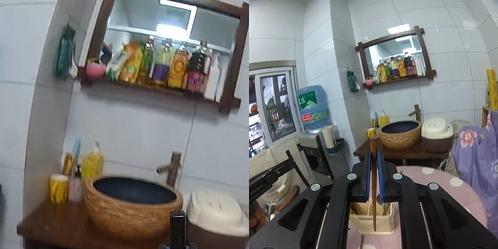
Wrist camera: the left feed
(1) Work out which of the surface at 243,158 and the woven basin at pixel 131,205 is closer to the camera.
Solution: The woven basin at pixel 131,205, by the look of it.
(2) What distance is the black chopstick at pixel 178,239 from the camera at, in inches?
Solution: The camera is 4.0 inches from the black chopstick at pixel 178,239.
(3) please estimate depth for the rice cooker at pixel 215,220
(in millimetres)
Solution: About 747 millimetres from the camera.
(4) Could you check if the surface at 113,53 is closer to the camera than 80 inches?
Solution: yep
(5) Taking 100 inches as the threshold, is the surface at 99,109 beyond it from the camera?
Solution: nope
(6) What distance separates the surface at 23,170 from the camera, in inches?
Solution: About 35.5 inches from the camera.
